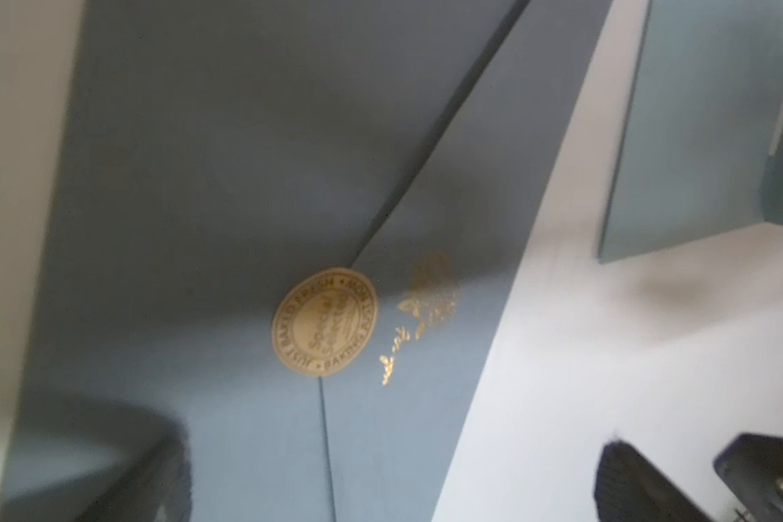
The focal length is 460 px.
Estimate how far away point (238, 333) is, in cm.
9.6
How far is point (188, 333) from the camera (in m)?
0.091
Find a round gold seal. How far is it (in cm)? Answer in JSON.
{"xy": [325, 321], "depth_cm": 10.5}
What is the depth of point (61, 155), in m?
0.073
